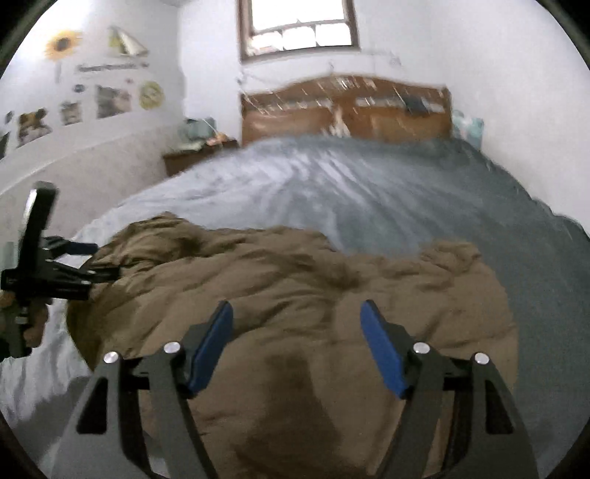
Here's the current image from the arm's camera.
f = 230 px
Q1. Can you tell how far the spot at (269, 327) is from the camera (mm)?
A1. Roughly 156 mm from the viewpoint.

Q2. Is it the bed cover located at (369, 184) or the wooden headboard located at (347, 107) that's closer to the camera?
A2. The bed cover is nearer.

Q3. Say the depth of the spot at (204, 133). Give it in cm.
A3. About 185.9 cm from the camera.

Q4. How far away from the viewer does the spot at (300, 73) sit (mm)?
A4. The depth is 1517 mm.

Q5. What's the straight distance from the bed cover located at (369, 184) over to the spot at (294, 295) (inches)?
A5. roughly 24.9 in

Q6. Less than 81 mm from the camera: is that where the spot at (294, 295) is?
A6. nope

